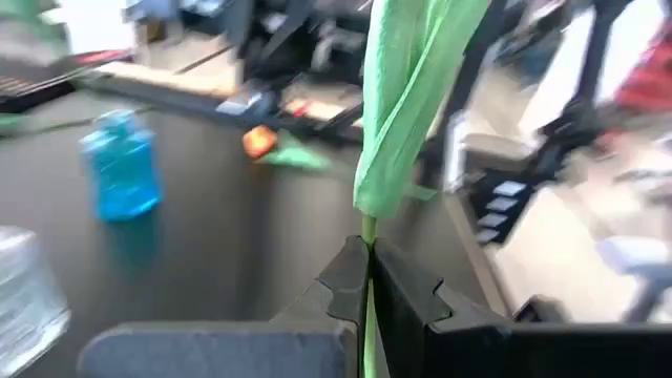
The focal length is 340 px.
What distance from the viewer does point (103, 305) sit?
0.959ft

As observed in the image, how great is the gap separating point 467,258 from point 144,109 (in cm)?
61.3

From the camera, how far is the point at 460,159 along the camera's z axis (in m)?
0.65

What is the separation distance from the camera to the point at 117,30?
8.498ft

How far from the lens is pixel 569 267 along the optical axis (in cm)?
201.4

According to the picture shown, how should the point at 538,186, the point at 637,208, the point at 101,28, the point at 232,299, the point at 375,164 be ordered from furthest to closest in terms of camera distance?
the point at 637,208 > the point at 101,28 > the point at 538,186 > the point at 232,299 > the point at 375,164

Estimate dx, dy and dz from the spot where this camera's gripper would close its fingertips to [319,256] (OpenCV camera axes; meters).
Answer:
(-0.033, 0.058, 0.295)

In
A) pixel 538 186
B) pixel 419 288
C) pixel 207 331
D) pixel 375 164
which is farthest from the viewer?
pixel 538 186

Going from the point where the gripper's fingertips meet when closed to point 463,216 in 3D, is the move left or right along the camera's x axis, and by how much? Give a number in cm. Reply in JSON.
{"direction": "right", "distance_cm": 19.3}

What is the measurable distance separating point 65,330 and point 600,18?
33.47 inches

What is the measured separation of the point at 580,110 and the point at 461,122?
0.22 meters

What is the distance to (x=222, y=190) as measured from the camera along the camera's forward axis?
1.554ft

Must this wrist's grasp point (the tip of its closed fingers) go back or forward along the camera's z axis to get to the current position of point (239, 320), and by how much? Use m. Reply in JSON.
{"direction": "forward", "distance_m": 0.200}

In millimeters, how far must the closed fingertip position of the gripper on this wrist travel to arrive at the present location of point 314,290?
43

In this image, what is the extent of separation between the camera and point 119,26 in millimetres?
2585

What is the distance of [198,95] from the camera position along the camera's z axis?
2.319 ft

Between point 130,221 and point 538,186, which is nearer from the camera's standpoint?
point 130,221

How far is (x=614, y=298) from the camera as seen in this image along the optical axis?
1.86 m

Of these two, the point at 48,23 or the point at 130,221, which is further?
the point at 48,23

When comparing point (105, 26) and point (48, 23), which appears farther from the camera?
point (48, 23)

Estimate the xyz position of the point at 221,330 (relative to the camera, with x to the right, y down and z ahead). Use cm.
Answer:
(-1.2, 1.4, 3.4)

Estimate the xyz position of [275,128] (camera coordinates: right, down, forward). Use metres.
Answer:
(-0.126, -0.126, 0.679)

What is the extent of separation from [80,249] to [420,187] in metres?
0.49

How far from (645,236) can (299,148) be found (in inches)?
123.78

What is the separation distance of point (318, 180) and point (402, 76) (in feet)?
1.53

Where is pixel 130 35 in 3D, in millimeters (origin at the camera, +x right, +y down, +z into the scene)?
(-1649, -1241, 2663)

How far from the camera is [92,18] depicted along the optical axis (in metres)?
2.52
